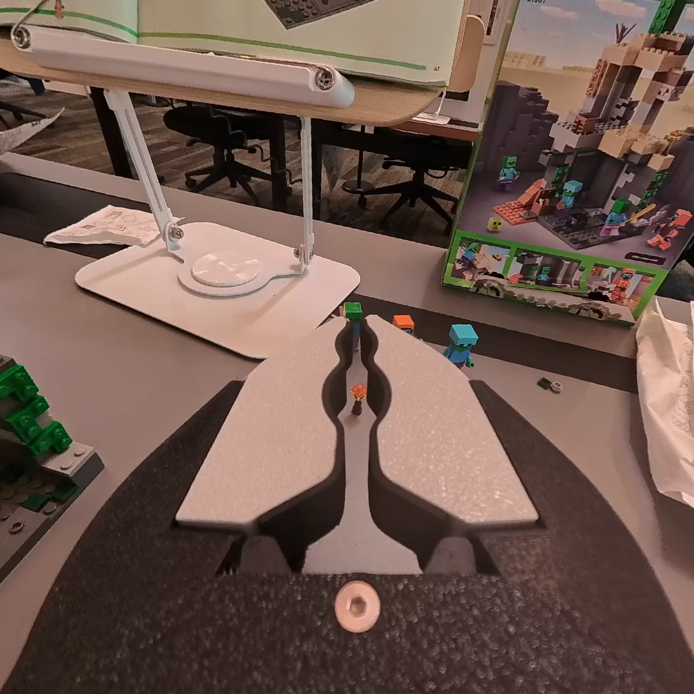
1. Taking pixel <512, 104> as the closer one, how much farther is pixel <26, 116>? Tell me briefly.
Roughly 303.8 centimeters.
2. Taking pixel <671, 398> as the closer one, how much farther is pixel <485, 77>? Tell me briefly.
Roughly 145.6 centimeters.
3. Taking pixel <692, 621> as the closer one, how much farther is pixel <664, 150>? Tell me briefly.
Roughly 10.7 centimeters.
4. Calculate the distance from pixel <26, 116> to pixel <485, 77>. Tell me briefly.
Roughly 387.1 centimeters.
5. Estimate the distance from the camera to pixel <460, 299>. Tell me briefly.
36.9 centimeters or so.
